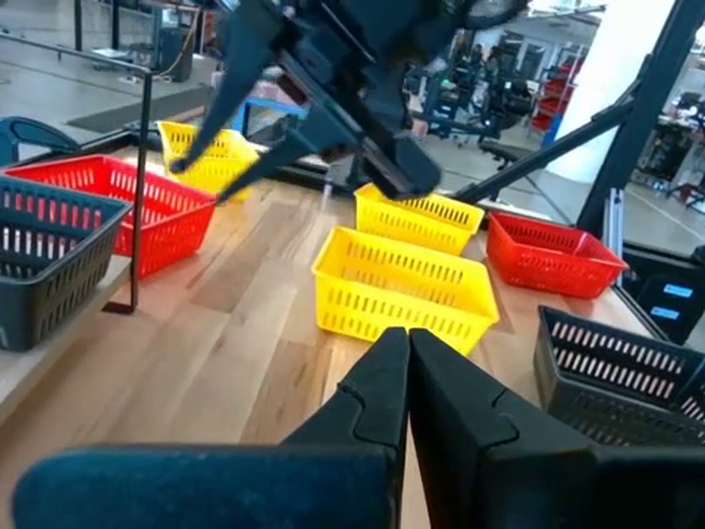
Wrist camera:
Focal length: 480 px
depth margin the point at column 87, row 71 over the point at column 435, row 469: 4105 millimetres
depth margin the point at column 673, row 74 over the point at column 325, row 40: 368 millimetres
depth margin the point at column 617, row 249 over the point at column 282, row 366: 275 millimetres
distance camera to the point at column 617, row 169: 663 millimetres
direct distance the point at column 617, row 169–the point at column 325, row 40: 580 millimetres
